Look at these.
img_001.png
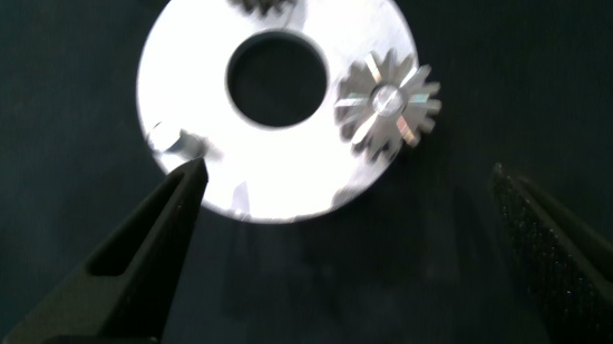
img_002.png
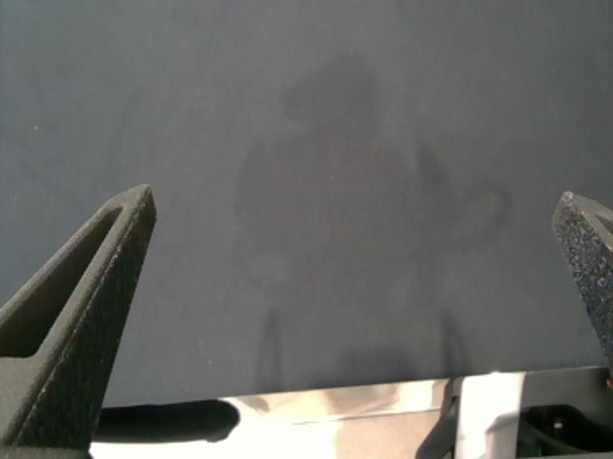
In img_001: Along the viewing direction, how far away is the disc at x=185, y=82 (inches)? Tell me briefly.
Measured from the camera, the disc at x=185, y=82 is 7.1 in away.

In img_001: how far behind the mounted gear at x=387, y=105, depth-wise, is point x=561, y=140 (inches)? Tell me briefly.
The extra depth of point x=561, y=140 over the mounted gear at x=387, y=105 is 1.2 in.

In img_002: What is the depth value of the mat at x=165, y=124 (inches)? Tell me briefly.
The camera is separated from the mat at x=165, y=124 by 14.0 in.

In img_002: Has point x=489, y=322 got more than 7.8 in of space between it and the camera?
Yes.

